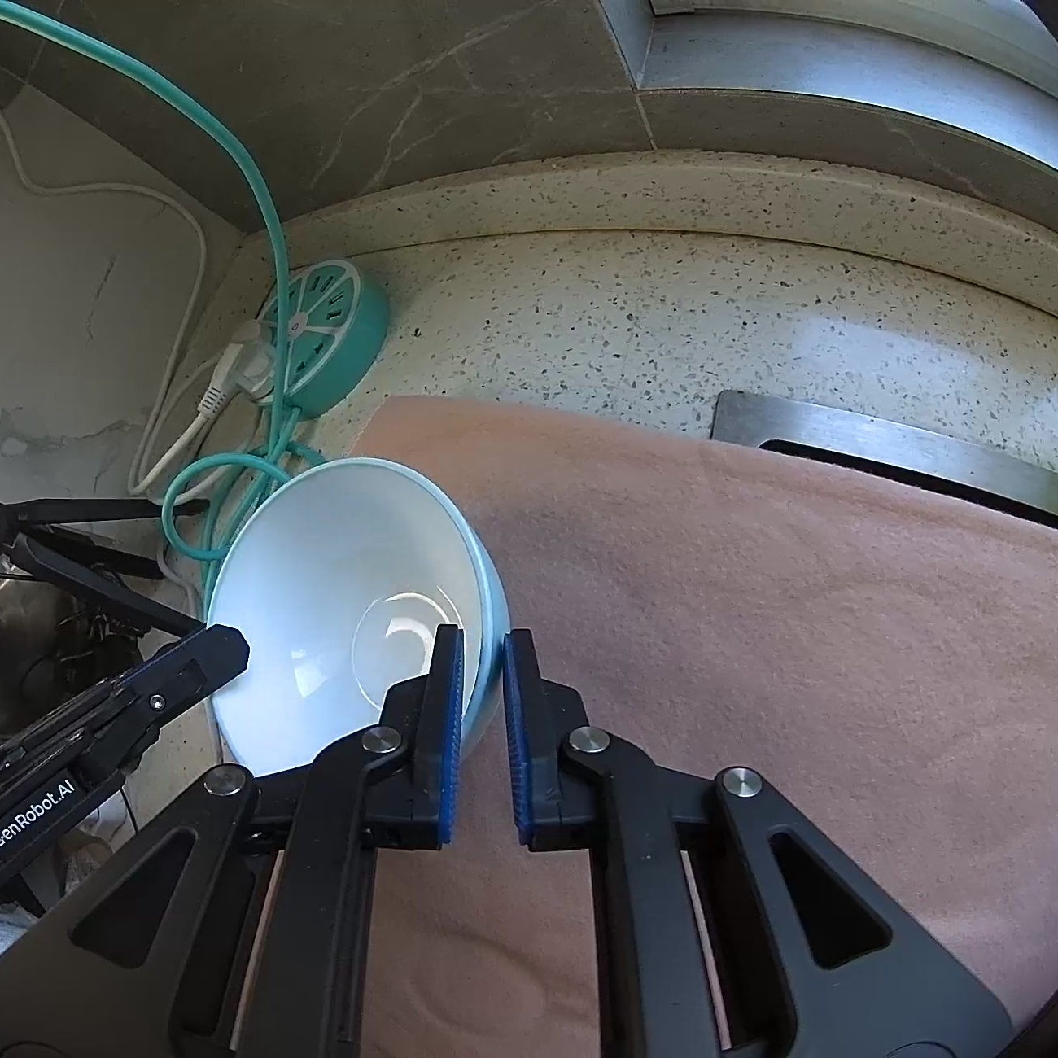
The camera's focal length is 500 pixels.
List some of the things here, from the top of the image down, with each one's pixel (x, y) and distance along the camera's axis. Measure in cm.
teal round power strip: [338, 322]; 28.4 cm
white power plug: [245, 365]; 27.9 cm
teal cable: [247, 461]; 24.2 cm
teal cable: [261, 487]; 29.2 cm

